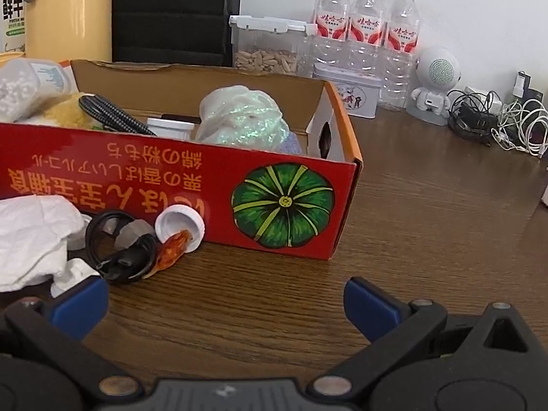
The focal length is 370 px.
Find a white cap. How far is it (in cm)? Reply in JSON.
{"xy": [176, 218], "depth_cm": 22.3}
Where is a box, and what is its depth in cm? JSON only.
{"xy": [265, 201], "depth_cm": 20.9}
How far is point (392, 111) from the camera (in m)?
0.58
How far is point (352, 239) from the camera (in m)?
0.25
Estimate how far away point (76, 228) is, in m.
0.20
